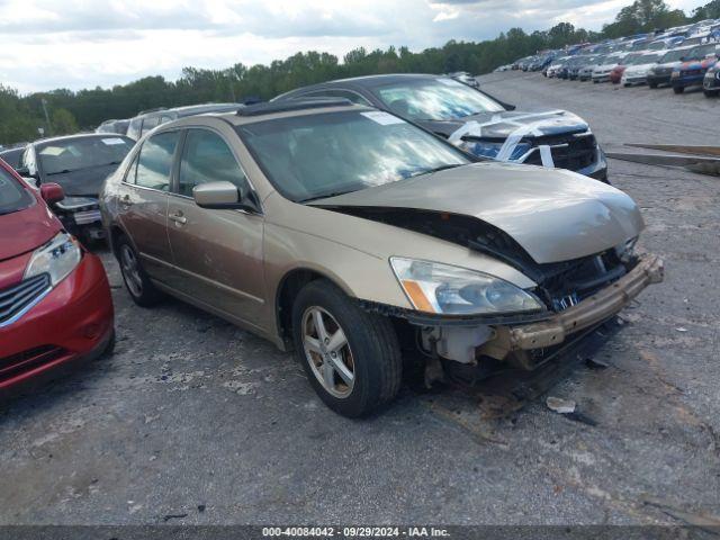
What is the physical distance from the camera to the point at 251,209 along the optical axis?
3.57 meters

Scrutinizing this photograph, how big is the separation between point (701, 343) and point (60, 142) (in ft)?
30.0

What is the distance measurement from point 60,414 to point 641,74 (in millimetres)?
28057

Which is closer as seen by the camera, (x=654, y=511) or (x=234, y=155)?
(x=654, y=511)

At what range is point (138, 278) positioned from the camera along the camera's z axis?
5.36 meters

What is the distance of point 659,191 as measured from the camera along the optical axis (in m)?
7.41

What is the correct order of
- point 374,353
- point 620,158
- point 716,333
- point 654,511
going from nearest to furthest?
point 654,511 < point 374,353 < point 716,333 < point 620,158

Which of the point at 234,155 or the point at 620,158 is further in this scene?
the point at 620,158

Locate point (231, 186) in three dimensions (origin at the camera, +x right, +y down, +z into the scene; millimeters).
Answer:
(-740, -482, 3500)

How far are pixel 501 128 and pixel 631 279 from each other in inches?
142

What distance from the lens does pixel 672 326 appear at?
3902 millimetres

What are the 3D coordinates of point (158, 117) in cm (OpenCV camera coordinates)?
(-444, -335, 1340)

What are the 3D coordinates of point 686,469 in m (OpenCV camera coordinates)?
(1.39, 0.85, 2.59)

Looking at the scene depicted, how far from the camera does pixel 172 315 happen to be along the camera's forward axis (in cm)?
532

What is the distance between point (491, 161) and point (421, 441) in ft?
7.07

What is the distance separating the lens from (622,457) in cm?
272

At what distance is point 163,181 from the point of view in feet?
15.0

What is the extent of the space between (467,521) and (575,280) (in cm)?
129

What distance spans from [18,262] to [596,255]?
3.30 m

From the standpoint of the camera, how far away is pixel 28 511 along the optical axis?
9.32ft

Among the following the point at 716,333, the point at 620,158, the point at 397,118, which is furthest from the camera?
the point at 620,158

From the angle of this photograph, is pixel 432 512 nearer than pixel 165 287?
Yes

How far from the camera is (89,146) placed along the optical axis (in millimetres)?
9367
